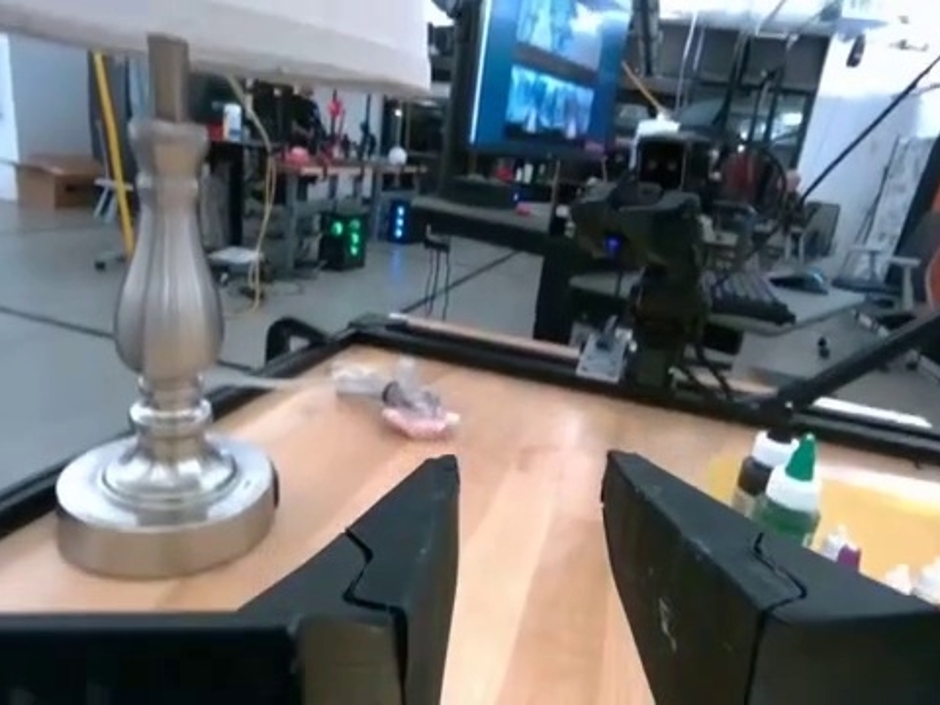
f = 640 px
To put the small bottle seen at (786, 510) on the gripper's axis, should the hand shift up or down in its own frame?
down
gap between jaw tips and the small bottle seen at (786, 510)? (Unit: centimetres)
30.3 cm
